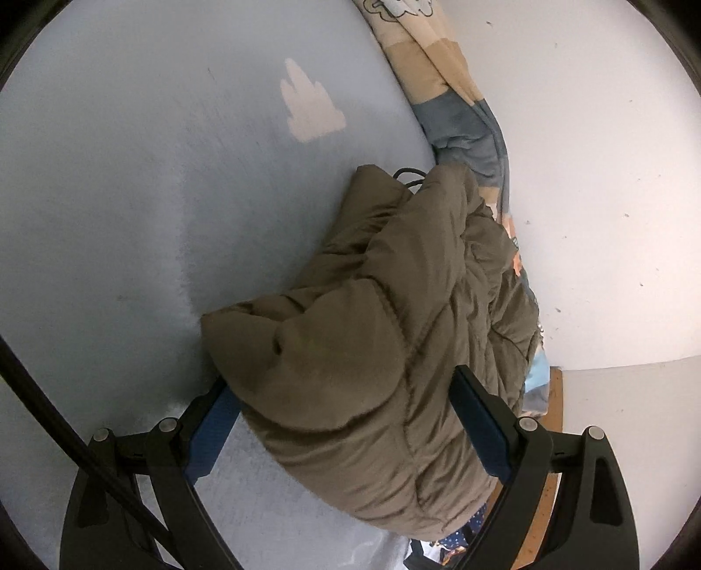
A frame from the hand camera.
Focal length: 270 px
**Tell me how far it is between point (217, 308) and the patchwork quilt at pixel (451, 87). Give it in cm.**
Approx. 44.9 centimetres.

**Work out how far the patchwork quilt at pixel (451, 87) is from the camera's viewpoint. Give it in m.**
Approx. 0.312 metres.

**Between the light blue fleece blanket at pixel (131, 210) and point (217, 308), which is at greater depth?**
Point (217, 308).

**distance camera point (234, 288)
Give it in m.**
Approx. 0.109 metres.

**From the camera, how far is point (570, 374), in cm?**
Approx. 104.4 centimetres.

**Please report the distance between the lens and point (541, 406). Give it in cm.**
Approx. 69.5 centimetres.

